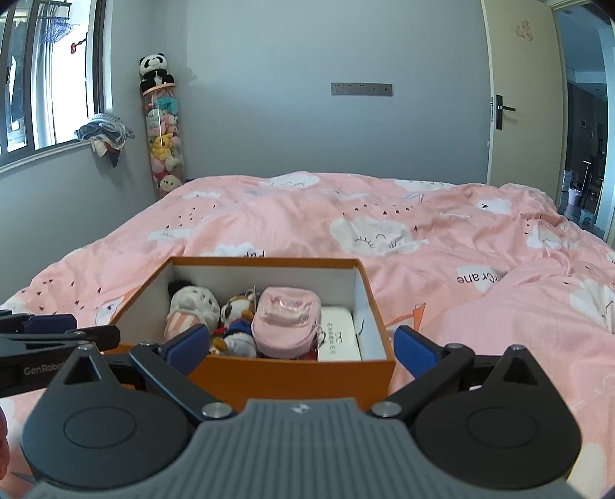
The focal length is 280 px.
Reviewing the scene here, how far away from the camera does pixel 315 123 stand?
1.846 m

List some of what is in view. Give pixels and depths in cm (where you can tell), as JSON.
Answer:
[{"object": "pink pouch", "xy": [286, 321], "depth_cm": 36.7}, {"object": "open door", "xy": [519, 100], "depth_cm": 135.7}, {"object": "white case", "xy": [338, 338], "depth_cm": 37.7}, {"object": "pink bedspread", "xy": [404, 230], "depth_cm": 66.2}, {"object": "open orange box", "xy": [292, 374], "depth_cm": 22.7}, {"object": "window", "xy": [50, 77]}]

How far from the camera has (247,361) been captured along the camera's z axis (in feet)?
0.727

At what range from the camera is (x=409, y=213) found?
0.708 meters

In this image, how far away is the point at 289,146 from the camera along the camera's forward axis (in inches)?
76.28

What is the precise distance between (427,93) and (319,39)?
2.735 ft

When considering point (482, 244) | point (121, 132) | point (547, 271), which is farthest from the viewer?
point (121, 132)

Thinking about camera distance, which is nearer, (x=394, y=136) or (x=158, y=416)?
(x=158, y=416)

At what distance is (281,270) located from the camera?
421 millimetres

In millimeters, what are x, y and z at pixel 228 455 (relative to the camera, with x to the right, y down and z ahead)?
(-12, 34, 39)

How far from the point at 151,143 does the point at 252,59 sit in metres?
0.967

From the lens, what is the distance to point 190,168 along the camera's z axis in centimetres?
210.7

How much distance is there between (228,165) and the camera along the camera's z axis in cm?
205.7

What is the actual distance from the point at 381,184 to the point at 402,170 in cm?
95.8

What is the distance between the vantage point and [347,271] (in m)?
0.422

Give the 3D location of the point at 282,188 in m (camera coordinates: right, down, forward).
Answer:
(-0.076, -0.266, 1.076)

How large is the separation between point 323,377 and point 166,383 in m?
0.187

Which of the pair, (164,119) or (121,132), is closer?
(121,132)
